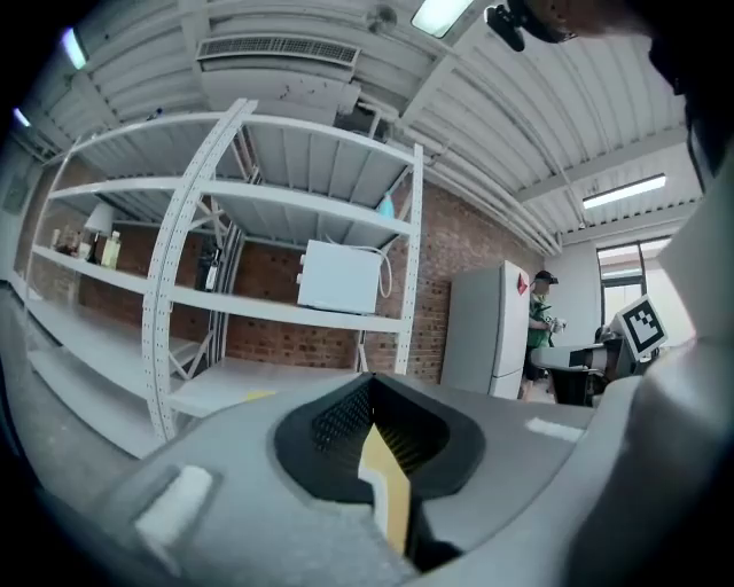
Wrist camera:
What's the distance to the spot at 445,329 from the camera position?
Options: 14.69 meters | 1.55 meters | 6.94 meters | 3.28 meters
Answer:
1.55 meters
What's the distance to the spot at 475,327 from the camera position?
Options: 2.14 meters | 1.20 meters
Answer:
1.20 meters
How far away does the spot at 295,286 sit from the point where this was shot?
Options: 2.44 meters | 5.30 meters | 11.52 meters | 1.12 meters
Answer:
1.12 meters
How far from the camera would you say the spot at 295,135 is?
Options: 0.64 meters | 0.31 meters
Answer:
0.64 meters
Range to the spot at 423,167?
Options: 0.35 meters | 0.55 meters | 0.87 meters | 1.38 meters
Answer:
1.38 meters
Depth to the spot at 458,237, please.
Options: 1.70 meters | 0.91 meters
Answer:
1.70 meters
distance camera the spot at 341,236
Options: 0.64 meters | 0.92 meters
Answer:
0.92 meters
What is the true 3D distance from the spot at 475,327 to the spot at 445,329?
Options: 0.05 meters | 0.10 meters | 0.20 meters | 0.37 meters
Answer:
0.37 meters
